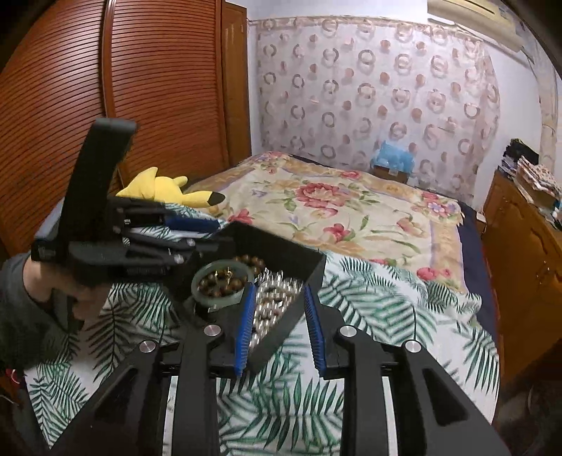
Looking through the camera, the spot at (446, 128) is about 4.0 ft away.
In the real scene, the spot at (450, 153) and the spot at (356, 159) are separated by 2.9 ft, point to point.
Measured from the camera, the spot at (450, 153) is 4.2 ft away.
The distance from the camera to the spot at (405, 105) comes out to 4.3 ft.
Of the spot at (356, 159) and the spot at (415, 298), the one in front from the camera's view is the spot at (415, 298).
